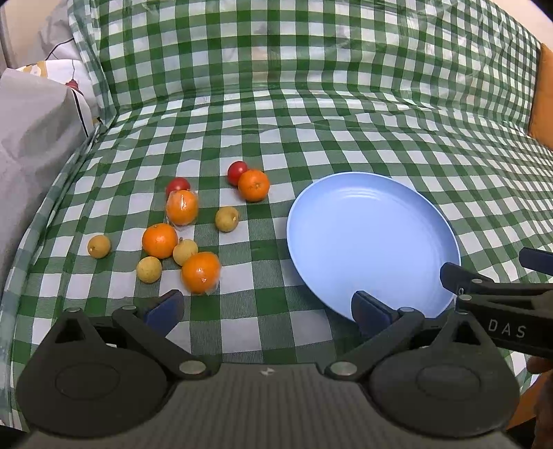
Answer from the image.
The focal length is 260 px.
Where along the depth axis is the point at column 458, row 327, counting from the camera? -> The point at column 458, row 327 sits about 6.9 cm away.
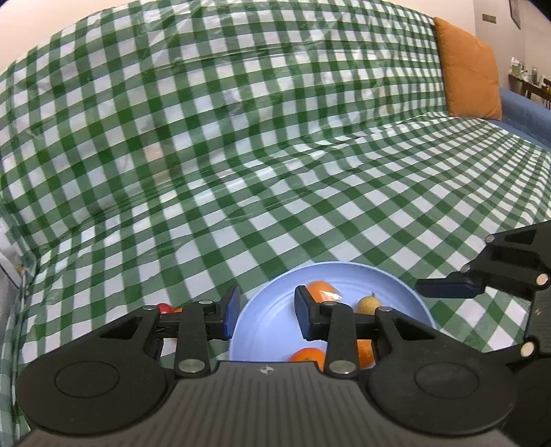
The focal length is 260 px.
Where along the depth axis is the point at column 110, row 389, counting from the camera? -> The point at column 110, row 389 sits about 4.2 cm away.
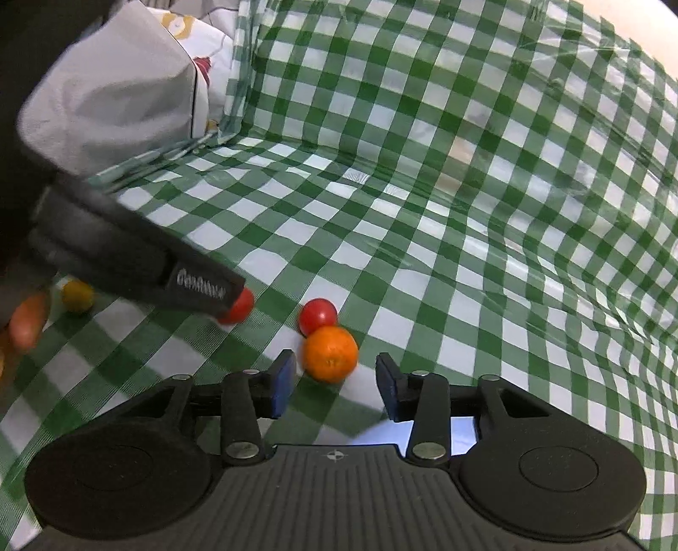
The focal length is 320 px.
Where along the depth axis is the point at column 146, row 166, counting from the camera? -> The point at column 146, row 166 sits about 32.2 cm away.
